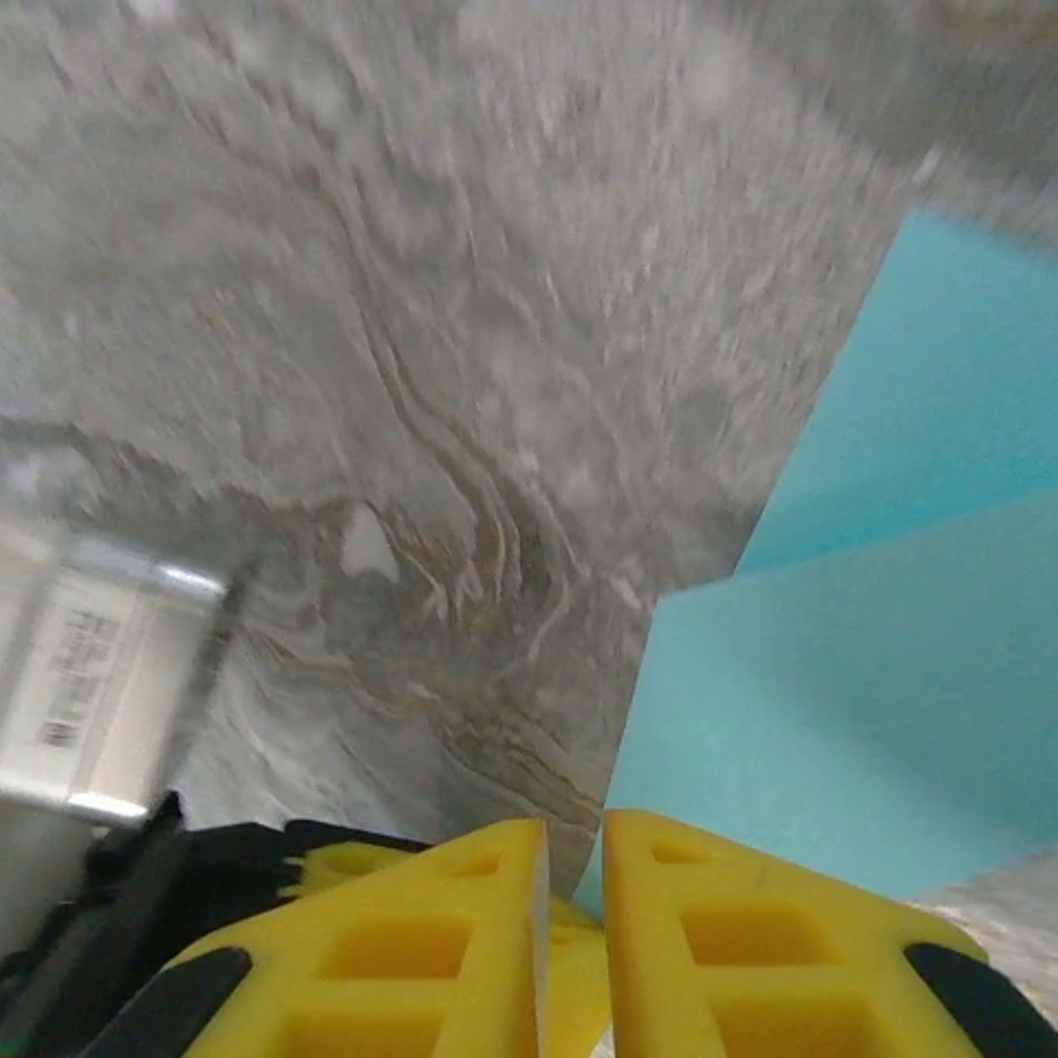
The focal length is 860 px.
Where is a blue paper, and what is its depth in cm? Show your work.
Pixel: (926, 706)
Opposite edges: (916, 535), (1010, 861)
Size in pixels = sqrt((1010 - 916)^2 + (861 - 535)^2) = 339 px
Real size ≈ 4.7 cm
Distance = focal length * real size / size in pixels = 860 * 4.7 / 339 = 11.9 cm
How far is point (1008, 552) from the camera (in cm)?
11.3
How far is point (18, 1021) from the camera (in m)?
0.12
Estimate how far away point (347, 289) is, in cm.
20.4
